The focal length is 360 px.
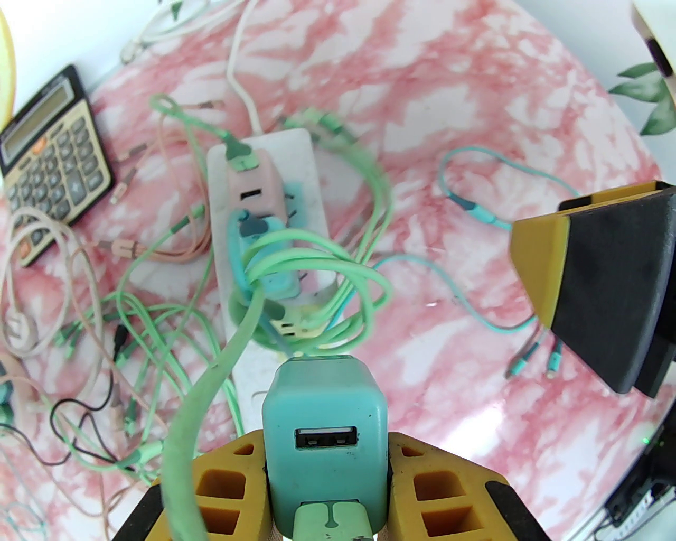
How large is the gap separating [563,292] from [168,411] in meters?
0.271

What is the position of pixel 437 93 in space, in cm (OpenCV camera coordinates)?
(10.0, -16.2, 28.2)

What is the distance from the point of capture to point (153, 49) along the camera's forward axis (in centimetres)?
29.9

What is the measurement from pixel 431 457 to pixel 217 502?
50 millimetres

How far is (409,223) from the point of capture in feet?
0.865

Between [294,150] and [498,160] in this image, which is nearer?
[294,150]

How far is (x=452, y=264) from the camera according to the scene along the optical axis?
259 mm

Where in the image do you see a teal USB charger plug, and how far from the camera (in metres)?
[325, 422], 0.066 metres

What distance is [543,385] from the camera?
0.243 meters

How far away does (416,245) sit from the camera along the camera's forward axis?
26.1 centimetres

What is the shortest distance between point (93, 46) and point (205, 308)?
0.334m

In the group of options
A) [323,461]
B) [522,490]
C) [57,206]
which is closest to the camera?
[323,461]

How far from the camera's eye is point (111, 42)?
28.0 centimetres

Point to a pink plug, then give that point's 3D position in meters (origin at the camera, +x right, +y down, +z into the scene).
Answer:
[253, 179], at (-0.041, -0.051, 0.189)

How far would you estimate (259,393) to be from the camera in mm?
216

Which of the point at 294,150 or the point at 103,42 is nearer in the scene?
the point at 294,150

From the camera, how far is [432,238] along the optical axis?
0.262 m

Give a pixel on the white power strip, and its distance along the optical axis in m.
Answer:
(296, 152), 0.242 m

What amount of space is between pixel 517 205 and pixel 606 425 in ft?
0.771

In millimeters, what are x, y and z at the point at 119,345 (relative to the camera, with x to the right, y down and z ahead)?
(-168, 59, 247)
